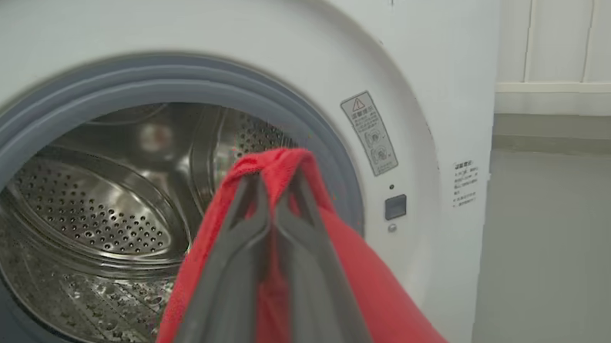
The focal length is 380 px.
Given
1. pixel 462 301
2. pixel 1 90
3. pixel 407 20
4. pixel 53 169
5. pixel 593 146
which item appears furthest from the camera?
pixel 593 146

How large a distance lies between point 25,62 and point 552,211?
1.336 meters

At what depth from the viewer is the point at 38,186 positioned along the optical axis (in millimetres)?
598

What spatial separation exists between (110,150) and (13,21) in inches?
17.15

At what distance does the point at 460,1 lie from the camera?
0.978 feet

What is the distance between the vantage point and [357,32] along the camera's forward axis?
280mm

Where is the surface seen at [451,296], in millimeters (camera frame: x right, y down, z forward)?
(157, 135, 429)

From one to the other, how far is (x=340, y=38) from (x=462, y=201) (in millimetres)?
203

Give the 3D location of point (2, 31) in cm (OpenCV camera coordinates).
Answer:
(-17.9, -8.3, 20.6)

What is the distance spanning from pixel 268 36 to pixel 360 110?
10.2cm

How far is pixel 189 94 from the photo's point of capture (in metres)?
0.259

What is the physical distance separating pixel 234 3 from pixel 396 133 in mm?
178

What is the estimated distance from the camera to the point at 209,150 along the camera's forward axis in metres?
0.685

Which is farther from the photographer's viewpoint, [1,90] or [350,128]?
[350,128]

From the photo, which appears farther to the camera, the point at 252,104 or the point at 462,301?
the point at 462,301

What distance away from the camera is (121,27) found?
229mm

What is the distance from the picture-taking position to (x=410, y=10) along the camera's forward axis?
28.4cm

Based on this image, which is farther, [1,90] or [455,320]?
[455,320]

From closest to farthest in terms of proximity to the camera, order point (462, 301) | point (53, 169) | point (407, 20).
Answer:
1. point (407, 20)
2. point (462, 301)
3. point (53, 169)

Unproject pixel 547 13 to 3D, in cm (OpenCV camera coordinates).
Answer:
(102.3, -67.1, 161.3)

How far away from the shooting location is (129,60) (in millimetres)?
241

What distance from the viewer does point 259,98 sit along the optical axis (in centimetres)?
27.9

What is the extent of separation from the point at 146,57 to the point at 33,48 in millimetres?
66
